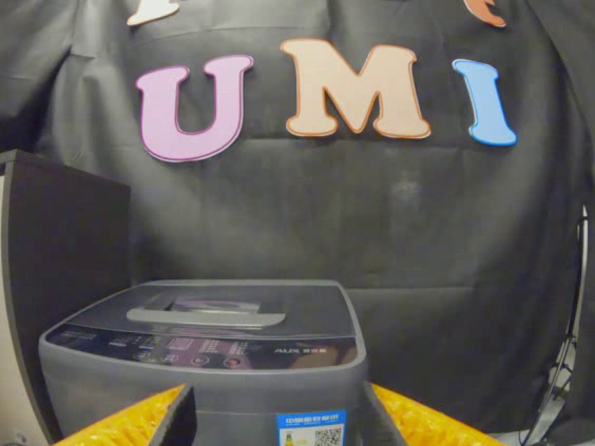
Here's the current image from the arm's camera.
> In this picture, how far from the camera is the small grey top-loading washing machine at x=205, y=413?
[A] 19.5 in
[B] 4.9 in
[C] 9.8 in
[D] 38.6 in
[C] 9.8 in
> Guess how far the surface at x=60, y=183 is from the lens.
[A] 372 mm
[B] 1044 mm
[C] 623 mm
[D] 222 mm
[A] 372 mm
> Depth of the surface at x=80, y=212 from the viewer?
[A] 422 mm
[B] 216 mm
[A] 422 mm
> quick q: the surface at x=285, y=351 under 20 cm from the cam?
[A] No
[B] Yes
[A] No
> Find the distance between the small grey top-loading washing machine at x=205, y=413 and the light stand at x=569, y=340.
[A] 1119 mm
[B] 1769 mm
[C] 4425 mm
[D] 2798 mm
[A] 1119 mm
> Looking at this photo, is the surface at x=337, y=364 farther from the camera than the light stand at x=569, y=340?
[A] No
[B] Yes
[A] No
